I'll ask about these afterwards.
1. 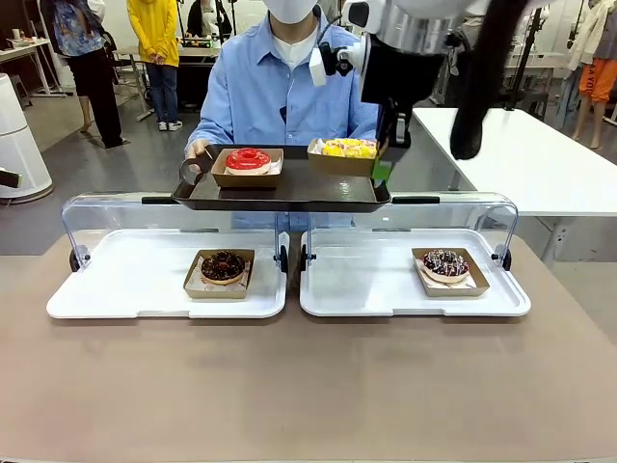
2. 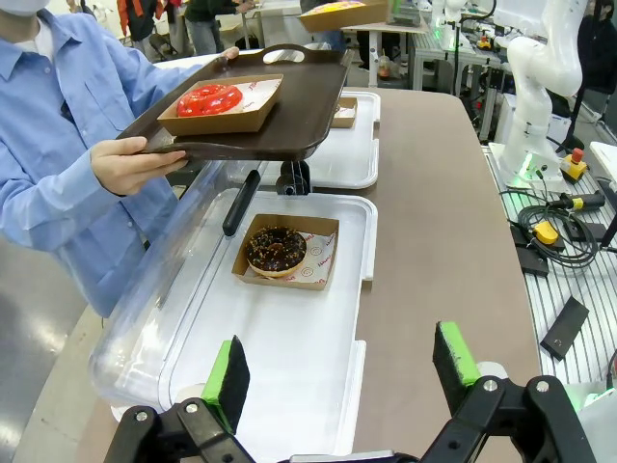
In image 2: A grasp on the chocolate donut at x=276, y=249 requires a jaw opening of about ten centimetres.
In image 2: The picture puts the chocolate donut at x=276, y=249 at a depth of fifty-four centimetres.
